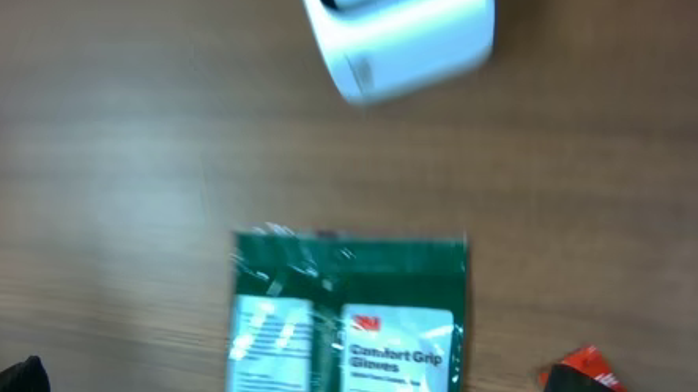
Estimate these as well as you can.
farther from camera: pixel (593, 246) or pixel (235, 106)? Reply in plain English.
Of pixel (593, 246) and pixel (235, 106), the more distant from the viewpoint is pixel (235, 106).
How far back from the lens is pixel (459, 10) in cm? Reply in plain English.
The distance from the camera to pixel (459, 10) is 25.4 cm.
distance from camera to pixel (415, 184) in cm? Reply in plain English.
Pixel (415, 184) sits 30.9 cm from the camera.
